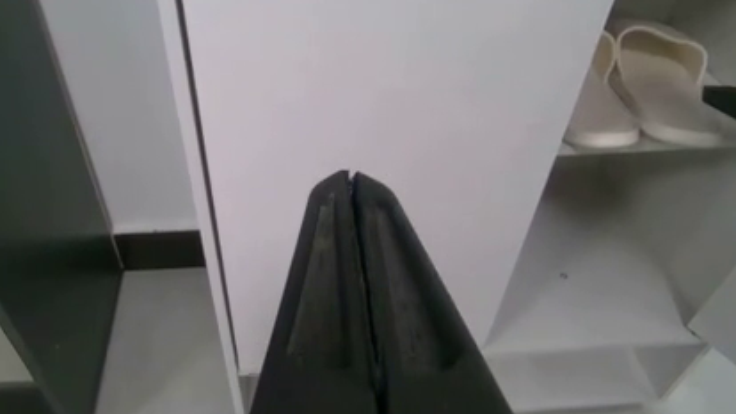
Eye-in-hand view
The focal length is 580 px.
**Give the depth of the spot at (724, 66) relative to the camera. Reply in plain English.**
About 0.621 meters from the camera.

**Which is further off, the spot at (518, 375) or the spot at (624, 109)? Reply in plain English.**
The spot at (518, 375).

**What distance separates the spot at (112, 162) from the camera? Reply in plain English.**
It's 0.718 meters away.

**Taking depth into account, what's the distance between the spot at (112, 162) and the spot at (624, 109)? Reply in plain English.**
I'd say 0.583 meters.

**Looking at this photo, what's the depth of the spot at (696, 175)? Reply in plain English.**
Roughly 0.663 meters.

